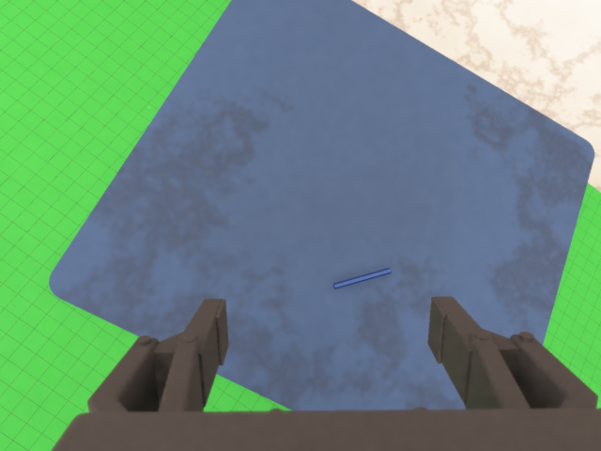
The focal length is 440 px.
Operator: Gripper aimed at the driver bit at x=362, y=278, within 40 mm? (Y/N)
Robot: Y
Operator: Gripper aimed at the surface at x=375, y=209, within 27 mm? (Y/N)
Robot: N
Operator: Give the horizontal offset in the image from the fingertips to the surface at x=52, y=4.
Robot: 15.1 cm left
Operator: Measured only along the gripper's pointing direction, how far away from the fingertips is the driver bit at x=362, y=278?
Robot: approx. 6.1 cm
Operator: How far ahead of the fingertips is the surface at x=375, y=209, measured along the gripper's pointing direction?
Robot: approx. 8.6 cm
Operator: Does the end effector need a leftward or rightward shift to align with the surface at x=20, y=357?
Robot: left
